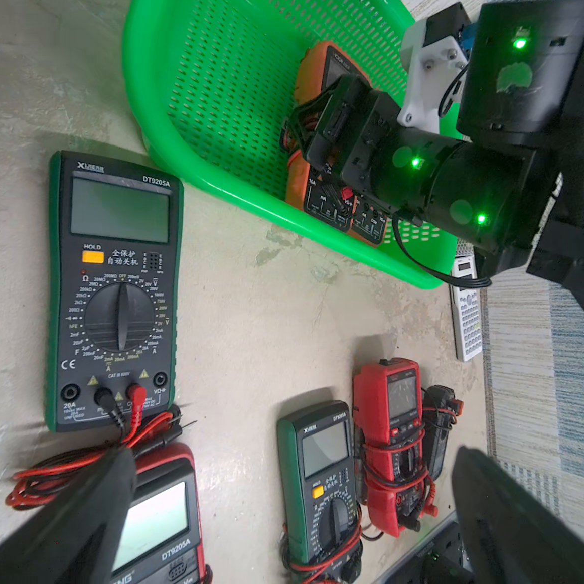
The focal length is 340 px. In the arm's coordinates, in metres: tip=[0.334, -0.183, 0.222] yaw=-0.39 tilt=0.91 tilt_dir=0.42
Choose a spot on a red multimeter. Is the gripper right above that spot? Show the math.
Red multimeter: pixel (399, 482)
Where the gripper would land: (121, 384)
Error right in the picture: about 0.274 m
Error up in the picture: about -0.123 m
Picture right, in the arm's axes = (cos(yaw), sin(yaw)) = (cos(-0.39), sin(-0.39)) = (0.925, -0.380)
Picture up, in the arm's axes = (-sin(yaw), cos(yaw)) = (0.380, 0.925)
Move = error right * picture right + error up * picture up = 0.274 * (0.925, -0.380) + (-0.123) * (0.380, 0.925) = (0.207, -0.218) m
Target = tip + move = (0.334, -0.183) + (0.207, -0.218) = (0.541, -0.401) m
Distance to move = sqrt(0.207^2 + (-0.218)^2) = 0.301 m
Lined up (within 0.02 m)? 0.301 >= 0.02, so no
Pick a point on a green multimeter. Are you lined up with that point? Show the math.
Green multimeter: pixel (115, 200)
Where the gripper would land: (121, 384)
Error right in the picture: about -0.012 m
Error up in the picture: about 0.115 m
Picture right, in the arm's axes = (cos(yaw), sin(yaw)) = (cos(-0.39), sin(-0.39)) = (0.925, -0.380)
Picture up, in the arm's axes = (-sin(yaw), cos(yaw)) = (0.380, 0.925)
Move = error right * picture right + error up * picture up = -0.012 * (0.925, -0.380) + 0.115 * (0.380, 0.925) = (0.033, 0.111) m
Target = tip + move = (0.334, -0.183) + (0.033, 0.111) = (0.367, -0.072) m
Distance to move = sqrt(0.033^2 + 0.111^2) = 0.116 m
Lined up (within 0.02 m)? 0.116 >= 0.02, so no
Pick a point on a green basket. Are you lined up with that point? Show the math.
Green basket: pixel (219, 41)
Where the gripper would land: (121, 384)
Error right in the picture: about 0.066 m
Error up in the picture: about 0.278 m
Picture right, in the arm's axes = (cos(yaw), sin(yaw)) = (cos(-0.39), sin(-0.39)) = (0.925, -0.380)
Picture up, in the arm's axes = (-sin(yaw), cos(yaw)) = (0.380, 0.925)
Move = error right * picture right + error up * picture up = 0.066 * (0.925, -0.380) + 0.278 * (0.380, 0.925) = (0.167, 0.232) m
Target = tip + move = (0.334, -0.183) + (0.167, 0.232) = (0.501, 0.049) m
Distance to move = sqrt(0.167^2 + 0.232^2) = 0.286 m
Lined up (within 0.02 m)? 0.286 >= 0.02, so no
